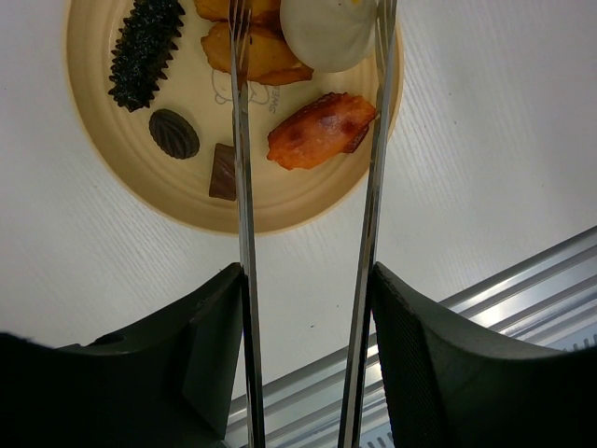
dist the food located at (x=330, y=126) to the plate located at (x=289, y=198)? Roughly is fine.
60 mm
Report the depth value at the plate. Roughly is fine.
263 mm
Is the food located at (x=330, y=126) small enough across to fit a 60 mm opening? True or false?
true
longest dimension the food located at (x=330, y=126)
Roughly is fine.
74 mm
